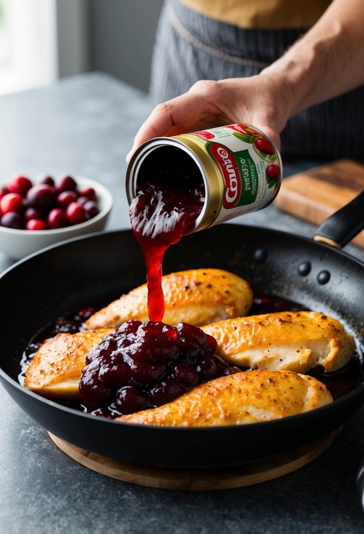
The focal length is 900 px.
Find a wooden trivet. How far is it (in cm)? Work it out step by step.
Pixel: (197, 476)
Endpoints: (65, 452), (334, 439)
Size in the image = √((334 − 65)² + (452 − 439)²) = 269 px
Physical size ≈ 18.7 cm
Depth = focal length × physical size ÷ size in the image = 900 × 18.7 ÷ 269 = 62.6 cm
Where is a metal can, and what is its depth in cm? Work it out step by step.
Pixel: (218, 168)
Endpoints: (131, 158), (280, 175)
Size in the image = √((280 − 131)² + (175 − 158)²) = 150 px
Physical size ≈ 11.1 cm
Depth = focal length × physical size ÷ size in the image = 900 × 11.1 ÷ 150 = 66.6 cm
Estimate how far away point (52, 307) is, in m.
0.806
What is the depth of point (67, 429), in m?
0.594
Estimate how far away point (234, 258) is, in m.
0.868
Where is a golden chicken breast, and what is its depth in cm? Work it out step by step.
Pixel: (238, 401)
Endpoints: (117, 418), (325, 388)
Size in the image = √((325 − 117)² + (418 − 388)²) = 210 px
Physical size ≈ 15.0 cm
Depth = focal length × physical size ÷ size in the image = 900 × 15.0 ÷ 210 = 64.3 cm
